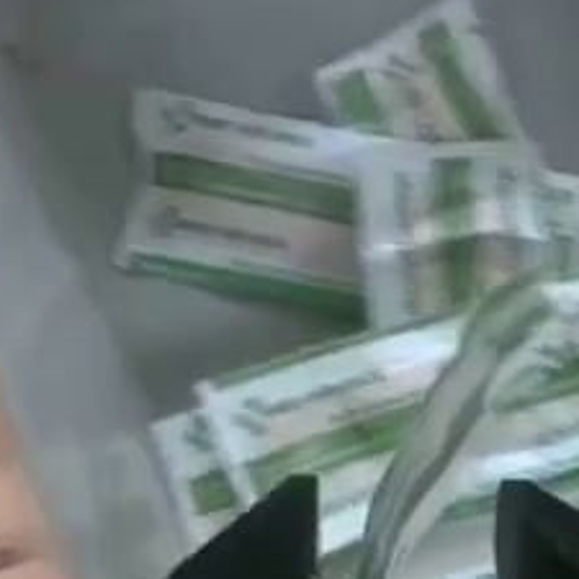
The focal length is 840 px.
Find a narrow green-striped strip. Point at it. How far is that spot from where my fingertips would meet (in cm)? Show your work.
Where the fingertips would meet: pixel (414, 530), depth ≈ 11.0 cm
Narrow green-striped strip: pixel (276, 189), depth ≈ 15.8 cm
Forward = object depth - fingertip depth = 15.8 - 11.0 = 4.8 cm
Right of the fingertips ≈ -2.2 cm
Down from the fingertips ≈ -5.6 cm
Total distance = √(forward² + right² + down²) = √(4.8² + (-2.2)² + (-5.6)²) = 7.7 cm
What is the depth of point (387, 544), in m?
0.144
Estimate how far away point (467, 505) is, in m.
0.147
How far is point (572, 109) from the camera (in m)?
0.172
